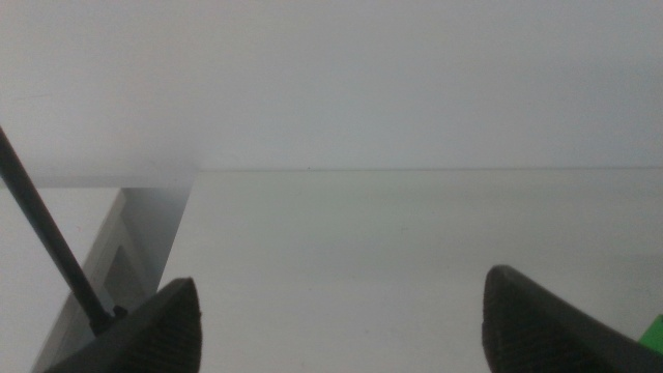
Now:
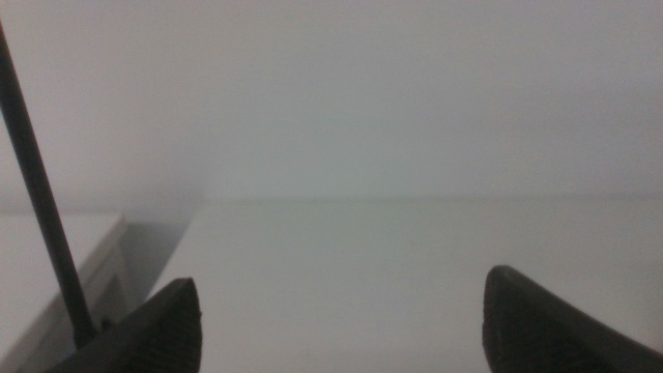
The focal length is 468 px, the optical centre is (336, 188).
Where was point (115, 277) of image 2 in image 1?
[120, 246]
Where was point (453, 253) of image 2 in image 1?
[442, 243]
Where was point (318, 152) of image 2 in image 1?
[313, 129]
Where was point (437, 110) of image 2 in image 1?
[436, 91]
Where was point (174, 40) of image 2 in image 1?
[154, 18]
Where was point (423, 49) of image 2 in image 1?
[424, 30]
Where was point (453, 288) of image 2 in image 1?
[439, 287]
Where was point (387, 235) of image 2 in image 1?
[381, 220]
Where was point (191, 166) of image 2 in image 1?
[183, 140]
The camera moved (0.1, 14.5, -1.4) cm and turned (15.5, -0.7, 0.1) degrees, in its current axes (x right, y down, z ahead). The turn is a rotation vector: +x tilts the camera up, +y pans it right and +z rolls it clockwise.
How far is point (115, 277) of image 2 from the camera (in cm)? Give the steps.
In image 1: (120, 246)
Lens distortion: small
Without the rotation = (120, 246) rotated by (-15.5, 0.7, -0.1) degrees = (111, 382)
Shift in y = 382 - 277 = 105 px
Pixels from centre = 382 - 188 = 194 px
Depth = (focal length · move down - pixels from centre · move ahead) / shift = (468 · 14.5 - 194 · (-1.4)) / 105 = (6786 - (-271.6)) / 105 = 7057.6 / 105 = 67.2 cm
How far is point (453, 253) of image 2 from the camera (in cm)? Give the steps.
In image 1: (442, 243)
Lens distortion: small
Without the rotation = (442, 243) rotated by (-15.5, 0.7, -0.1) degrees = (456, 379)
Shift in y = 379 - 253 = 126 px
Pixels from centre = 379 - 188 = 191 px
Depth = (focal length · move down - pixels from centre · move ahead) / shift = (468 · 14.5 - 191 · (-1.4)) / 126 = (6786 - (-267.4)) / 126 = 7053.4 / 126 = 56.0 cm
